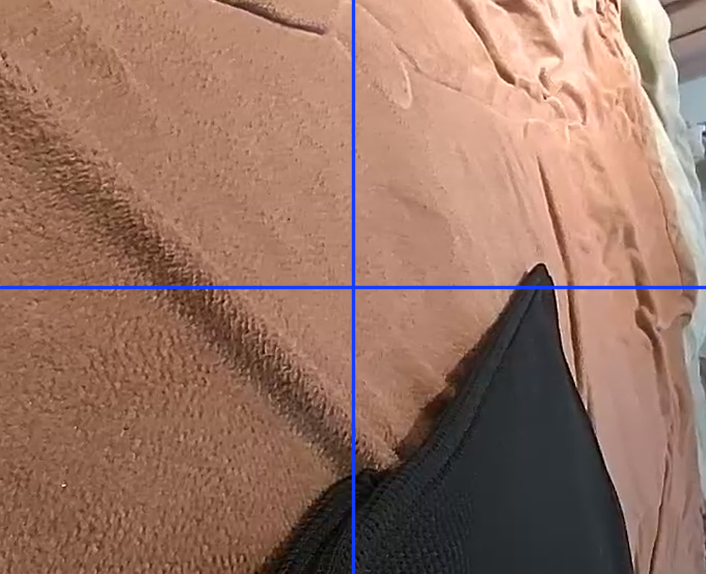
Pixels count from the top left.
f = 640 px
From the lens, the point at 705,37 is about 52.6in away.
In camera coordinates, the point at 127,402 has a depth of 3.9in.
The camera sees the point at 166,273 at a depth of 4.6in.
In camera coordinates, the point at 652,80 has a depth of 41.6in.
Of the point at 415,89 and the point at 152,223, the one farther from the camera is the point at 415,89.
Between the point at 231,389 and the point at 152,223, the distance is 1.4in.
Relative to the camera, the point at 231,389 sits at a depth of 4.8in.
